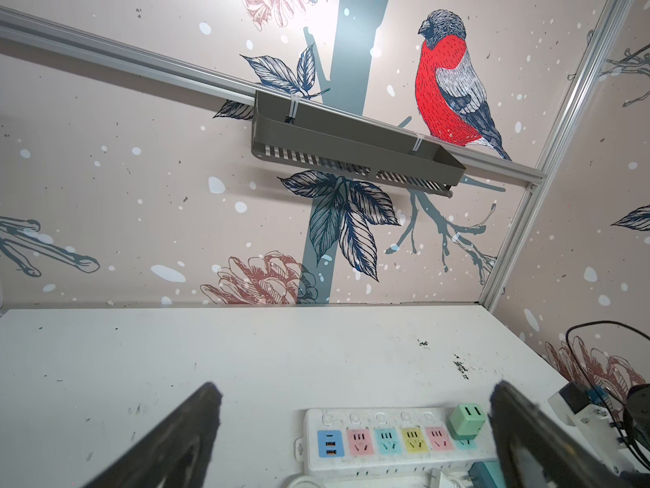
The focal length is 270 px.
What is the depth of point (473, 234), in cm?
84.1
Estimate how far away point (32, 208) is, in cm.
46.2
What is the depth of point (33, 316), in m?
0.461
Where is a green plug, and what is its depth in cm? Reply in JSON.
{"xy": [467, 417], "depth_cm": 40.3}
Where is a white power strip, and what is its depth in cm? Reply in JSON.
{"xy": [356, 443], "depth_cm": 37.8}
